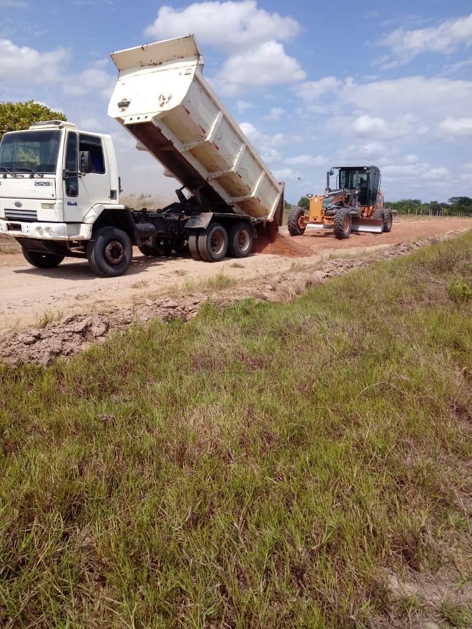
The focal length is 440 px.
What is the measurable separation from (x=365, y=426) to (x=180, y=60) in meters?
9.04

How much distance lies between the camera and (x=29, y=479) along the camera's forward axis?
2.30 meters

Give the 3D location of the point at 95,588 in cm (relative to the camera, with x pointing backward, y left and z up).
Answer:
(-180, 58, -113)

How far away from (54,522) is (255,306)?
441cm

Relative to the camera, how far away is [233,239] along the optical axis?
38.5ft

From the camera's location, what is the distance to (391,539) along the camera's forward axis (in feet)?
6.57

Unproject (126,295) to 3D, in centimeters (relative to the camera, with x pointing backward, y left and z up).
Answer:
(-744, 186, 32)

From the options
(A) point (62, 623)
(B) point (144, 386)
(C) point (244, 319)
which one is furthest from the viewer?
(C) point (244, 319)

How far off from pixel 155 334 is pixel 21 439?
2.12 meters

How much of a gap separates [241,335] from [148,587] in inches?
125

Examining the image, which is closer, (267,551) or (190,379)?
(267,551)

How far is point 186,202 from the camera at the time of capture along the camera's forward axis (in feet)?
38.2

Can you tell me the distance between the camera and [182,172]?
36.8 ft

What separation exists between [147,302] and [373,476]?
450 cm

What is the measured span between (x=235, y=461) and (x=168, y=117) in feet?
28.0

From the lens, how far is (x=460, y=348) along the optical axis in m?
4.22

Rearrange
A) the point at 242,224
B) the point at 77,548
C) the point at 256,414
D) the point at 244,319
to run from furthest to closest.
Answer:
the point at 242,224, the point at 244,319, the point at 256,414, the point at 77,548

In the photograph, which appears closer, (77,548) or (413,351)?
(77,548)

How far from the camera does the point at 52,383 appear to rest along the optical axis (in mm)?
3473

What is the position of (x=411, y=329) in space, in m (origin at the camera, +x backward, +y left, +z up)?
(-4.68, -1.87, -0.16)

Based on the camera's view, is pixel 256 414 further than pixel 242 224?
No

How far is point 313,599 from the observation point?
68.6 inches

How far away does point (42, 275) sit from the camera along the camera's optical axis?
28.9 feet
